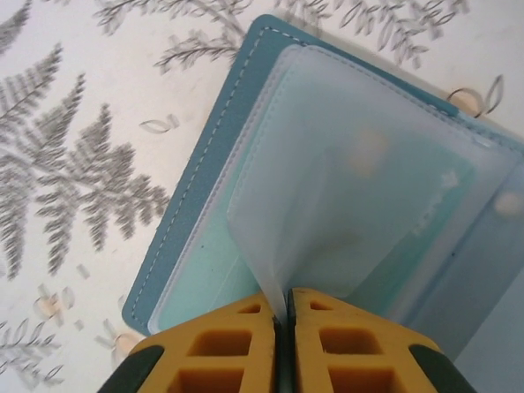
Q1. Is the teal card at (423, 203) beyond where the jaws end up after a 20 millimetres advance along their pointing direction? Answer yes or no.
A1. no

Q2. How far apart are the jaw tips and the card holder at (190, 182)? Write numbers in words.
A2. forty-six millimetres

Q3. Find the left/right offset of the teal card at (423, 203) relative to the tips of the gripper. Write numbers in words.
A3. right: thirty-five millimetres

